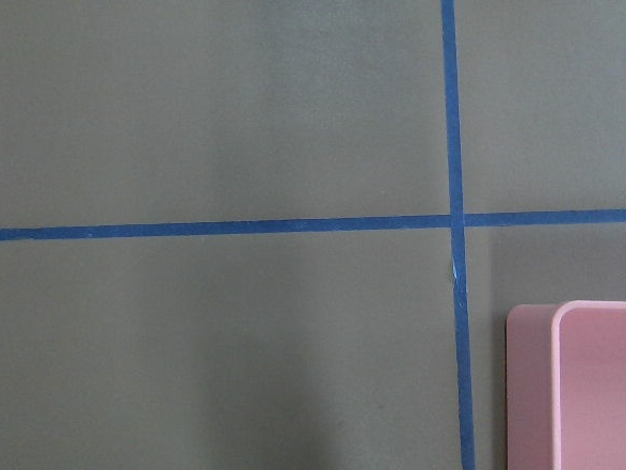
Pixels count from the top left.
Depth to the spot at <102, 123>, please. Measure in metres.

Around 0.401 metres.

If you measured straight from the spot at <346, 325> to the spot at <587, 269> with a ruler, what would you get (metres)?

Around 0.187 metres.

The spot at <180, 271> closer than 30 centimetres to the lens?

No.

